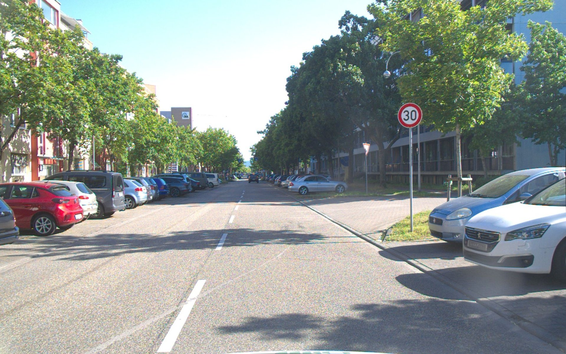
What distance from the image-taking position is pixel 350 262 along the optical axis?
28.5 feet

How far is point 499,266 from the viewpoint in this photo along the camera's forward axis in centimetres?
670

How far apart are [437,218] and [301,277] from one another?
384 cm

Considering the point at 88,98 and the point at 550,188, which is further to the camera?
the point at 88,98

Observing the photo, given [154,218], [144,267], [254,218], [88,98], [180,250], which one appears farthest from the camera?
[88,98]

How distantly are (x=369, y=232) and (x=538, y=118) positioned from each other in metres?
20.1

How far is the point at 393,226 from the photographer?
41.6 feet

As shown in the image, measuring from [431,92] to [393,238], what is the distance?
14.8 ft

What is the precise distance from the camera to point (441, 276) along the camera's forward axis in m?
7.39

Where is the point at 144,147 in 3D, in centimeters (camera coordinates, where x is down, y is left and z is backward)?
(-271, 1563, -5193)

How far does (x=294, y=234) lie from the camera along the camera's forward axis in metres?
12.8

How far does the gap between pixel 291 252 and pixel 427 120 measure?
20.8 ft

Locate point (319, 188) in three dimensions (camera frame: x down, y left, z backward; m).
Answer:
(1.10, -2.50, -36.87)

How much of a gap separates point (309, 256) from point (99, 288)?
3996mm

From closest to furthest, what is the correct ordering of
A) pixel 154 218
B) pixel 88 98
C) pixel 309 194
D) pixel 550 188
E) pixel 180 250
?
pixel 550 188 < pixel 180 250 < pixel 154 218 < pixel 88 98 < pixel 309 194

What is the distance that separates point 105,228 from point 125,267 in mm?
7400

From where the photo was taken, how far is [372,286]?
677 centimetres

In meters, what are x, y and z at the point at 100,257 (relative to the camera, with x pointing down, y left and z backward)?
(1.61, 3.81, -9.69)

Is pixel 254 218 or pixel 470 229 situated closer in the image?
pixel 470 229

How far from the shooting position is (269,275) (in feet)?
24.9

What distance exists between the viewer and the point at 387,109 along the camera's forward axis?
31737mm

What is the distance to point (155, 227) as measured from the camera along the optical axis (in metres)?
15.2

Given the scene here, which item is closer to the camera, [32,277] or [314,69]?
[32,277]
